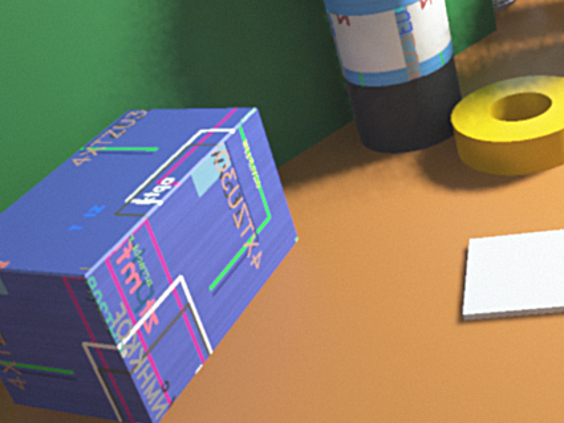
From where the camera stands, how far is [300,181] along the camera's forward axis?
490mm

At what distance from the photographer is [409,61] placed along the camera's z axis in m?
0.459

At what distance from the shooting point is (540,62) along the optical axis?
0.535m

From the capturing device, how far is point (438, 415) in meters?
0.318

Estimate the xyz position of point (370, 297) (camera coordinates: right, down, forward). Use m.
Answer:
(0.037, 0.036, 0.386)

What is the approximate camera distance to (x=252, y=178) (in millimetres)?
405

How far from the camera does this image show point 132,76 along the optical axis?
0.441 meters

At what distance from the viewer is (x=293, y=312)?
0.393 meters

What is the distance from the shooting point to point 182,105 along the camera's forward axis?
0.462 meters
